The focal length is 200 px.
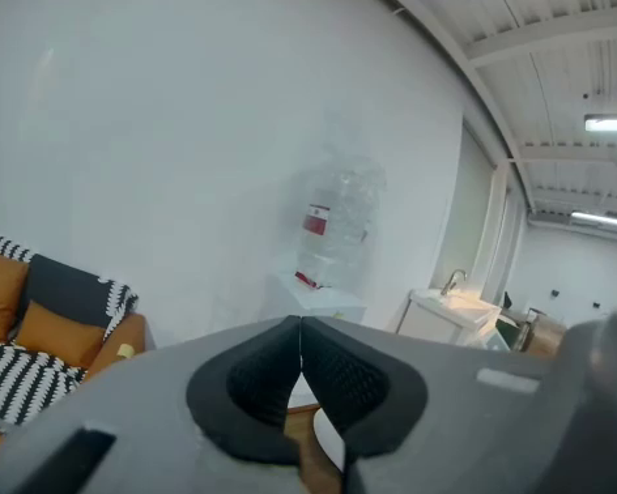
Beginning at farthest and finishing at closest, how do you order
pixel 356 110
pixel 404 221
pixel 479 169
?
pixel 479 169, pixel 404 221, pixel 356 110

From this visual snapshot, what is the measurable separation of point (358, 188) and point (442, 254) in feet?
5.321

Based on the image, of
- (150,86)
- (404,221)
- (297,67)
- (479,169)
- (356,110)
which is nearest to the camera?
(150,86)

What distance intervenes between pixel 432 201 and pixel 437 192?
98 millimetres

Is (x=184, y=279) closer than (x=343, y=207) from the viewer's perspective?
No

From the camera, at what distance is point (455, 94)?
4.040 feet

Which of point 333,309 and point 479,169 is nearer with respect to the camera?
point 333,309

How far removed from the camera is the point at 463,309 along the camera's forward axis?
1455 millimetres

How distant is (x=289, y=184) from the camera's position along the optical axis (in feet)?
2.657

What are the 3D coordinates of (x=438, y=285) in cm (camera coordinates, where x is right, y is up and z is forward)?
(136.5, -43.4, 189.7)

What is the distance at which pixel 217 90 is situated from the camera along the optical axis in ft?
1.923

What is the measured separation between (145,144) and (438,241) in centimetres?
189.6

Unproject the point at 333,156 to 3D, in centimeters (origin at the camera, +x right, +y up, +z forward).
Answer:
(12.3, 42.5, 86.4)

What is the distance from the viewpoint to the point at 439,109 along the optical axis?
114.7 cm

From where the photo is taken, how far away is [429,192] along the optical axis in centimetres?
124.6

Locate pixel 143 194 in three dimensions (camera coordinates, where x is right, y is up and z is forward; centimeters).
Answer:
(-61.4, 18.1, 58.2)

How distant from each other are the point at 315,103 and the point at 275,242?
0.662 meters

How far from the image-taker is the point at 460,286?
2.219 metres

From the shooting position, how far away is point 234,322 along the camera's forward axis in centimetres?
86.5

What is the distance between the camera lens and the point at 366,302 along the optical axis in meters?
1.190

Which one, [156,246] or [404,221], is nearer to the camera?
[156,246]

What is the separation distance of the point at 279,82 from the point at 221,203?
578mm

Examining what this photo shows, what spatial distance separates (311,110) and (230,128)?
1.231ft
